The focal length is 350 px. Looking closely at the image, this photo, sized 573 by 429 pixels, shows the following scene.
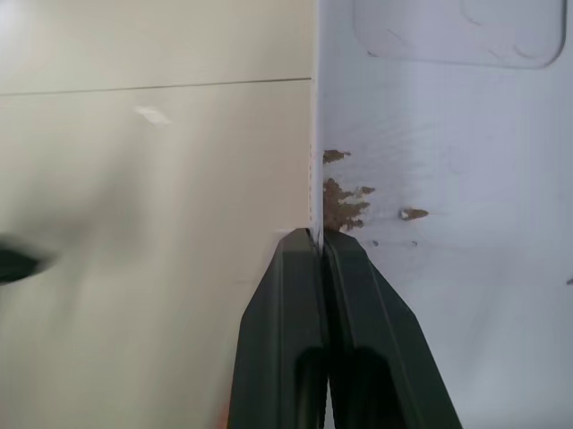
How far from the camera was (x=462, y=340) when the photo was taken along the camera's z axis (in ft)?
0.364

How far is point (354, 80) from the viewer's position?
0.120 m

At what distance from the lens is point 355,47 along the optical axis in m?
0.123

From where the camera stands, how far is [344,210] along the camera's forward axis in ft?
0.360

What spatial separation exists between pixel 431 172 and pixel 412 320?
7.0cm

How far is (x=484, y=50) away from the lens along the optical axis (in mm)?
131

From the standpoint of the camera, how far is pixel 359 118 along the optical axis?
0.118 meters

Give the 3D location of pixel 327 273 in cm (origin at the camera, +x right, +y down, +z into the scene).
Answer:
(0.9, 1.2, 7.3)

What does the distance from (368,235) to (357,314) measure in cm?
5.4

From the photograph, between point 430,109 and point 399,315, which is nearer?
point 399,315

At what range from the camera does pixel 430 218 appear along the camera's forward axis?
0.116 m

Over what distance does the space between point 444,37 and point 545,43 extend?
0.040m

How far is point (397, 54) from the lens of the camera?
12.6 cm

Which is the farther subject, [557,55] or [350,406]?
[557,55]

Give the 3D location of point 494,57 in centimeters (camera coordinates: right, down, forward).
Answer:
(8.0, -5.9, 13.1)

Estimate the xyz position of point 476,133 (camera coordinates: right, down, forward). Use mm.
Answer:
(69, -29, 125)

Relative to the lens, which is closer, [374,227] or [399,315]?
[399,315]

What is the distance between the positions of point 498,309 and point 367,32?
0.104 meters

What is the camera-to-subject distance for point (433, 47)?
129mm

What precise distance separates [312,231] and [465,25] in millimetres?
106

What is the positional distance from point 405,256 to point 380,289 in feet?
0.168
